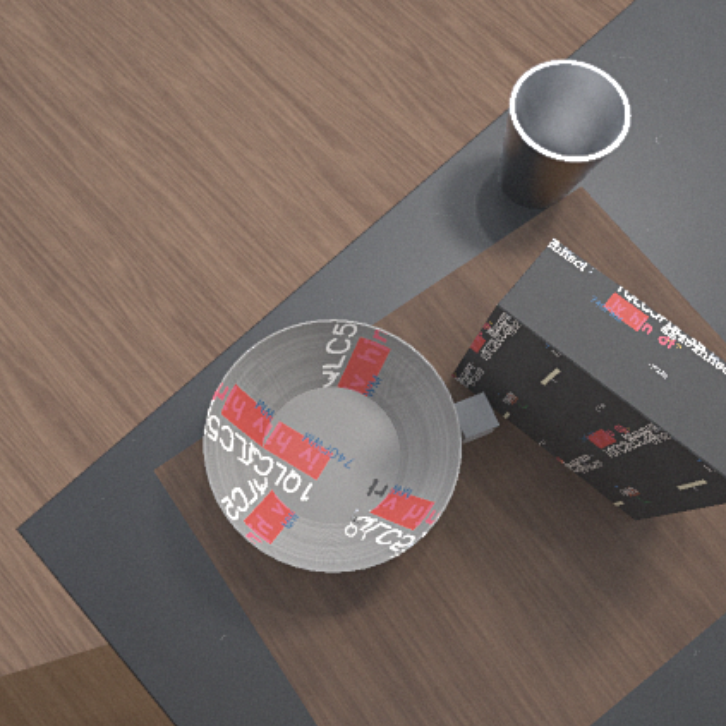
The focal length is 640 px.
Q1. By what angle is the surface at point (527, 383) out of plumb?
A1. 0°

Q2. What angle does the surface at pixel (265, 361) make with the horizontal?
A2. 57°

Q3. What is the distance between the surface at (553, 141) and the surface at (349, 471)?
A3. 31.4cm

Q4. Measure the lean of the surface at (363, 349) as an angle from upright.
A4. 35°

